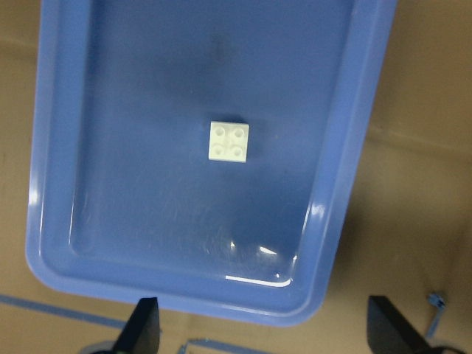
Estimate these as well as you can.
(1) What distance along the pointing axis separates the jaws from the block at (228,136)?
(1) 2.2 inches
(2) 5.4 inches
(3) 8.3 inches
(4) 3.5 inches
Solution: (2)
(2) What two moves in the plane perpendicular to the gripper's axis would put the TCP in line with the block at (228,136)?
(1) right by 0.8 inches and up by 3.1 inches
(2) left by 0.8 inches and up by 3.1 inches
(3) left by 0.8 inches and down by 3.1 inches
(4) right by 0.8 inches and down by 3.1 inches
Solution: (2)
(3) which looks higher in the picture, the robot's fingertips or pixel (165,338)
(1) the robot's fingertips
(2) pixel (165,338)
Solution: (1)
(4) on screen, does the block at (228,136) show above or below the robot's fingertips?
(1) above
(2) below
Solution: (1)
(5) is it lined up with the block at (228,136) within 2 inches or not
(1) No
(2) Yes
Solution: (1)
